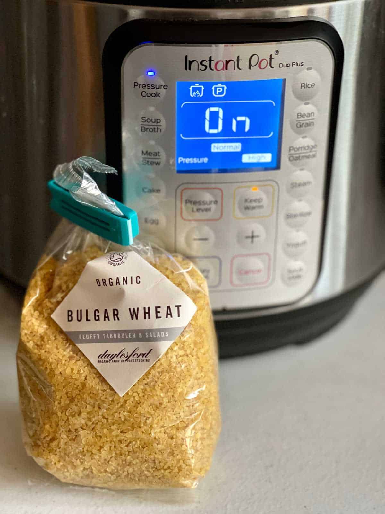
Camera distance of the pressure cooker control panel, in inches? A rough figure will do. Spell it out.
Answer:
twenty-one inches
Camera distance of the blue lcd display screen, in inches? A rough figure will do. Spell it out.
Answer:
twenty-one inches
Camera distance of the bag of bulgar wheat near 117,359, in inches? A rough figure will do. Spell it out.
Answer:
twenty inches
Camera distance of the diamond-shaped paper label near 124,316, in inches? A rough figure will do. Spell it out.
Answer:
twenty inches
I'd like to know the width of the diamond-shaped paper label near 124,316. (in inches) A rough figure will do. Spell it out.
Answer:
three inches
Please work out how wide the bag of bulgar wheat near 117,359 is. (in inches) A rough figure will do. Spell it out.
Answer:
four inches
